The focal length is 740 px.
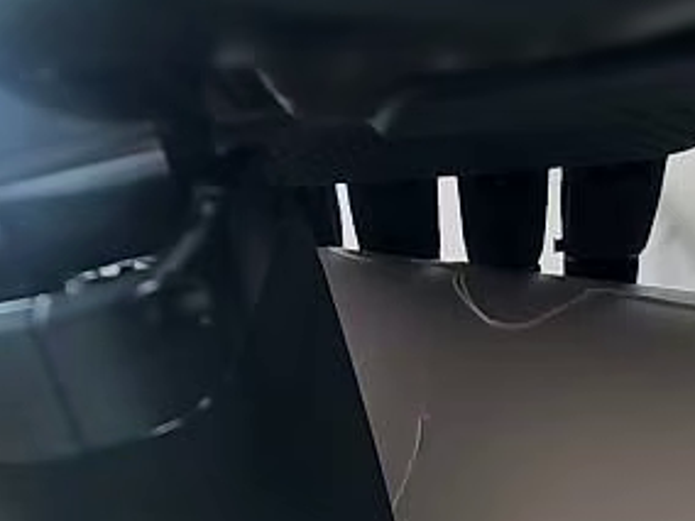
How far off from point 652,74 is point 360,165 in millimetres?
29

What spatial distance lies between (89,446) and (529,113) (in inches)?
1.85

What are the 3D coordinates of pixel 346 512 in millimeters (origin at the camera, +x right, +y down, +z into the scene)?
(0, 26, 72)

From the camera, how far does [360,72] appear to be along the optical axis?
0.200 feet

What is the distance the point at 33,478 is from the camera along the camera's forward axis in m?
0.062

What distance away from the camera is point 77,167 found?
0.209ft

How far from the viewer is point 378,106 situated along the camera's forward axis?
0.064 m

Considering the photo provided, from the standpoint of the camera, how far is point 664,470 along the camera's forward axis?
89mm

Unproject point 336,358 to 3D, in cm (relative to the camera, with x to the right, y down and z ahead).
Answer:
(-0.1, 1.0, 7.5)

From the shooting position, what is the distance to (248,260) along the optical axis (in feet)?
0.215

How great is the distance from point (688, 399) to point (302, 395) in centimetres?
5.7

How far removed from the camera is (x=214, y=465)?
0.064 metres

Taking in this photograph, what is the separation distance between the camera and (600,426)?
90mm

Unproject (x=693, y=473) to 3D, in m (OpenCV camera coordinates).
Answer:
(0.046, 0.028, 0.090)

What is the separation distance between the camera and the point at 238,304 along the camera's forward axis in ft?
0.210

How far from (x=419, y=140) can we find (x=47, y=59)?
0.101ft
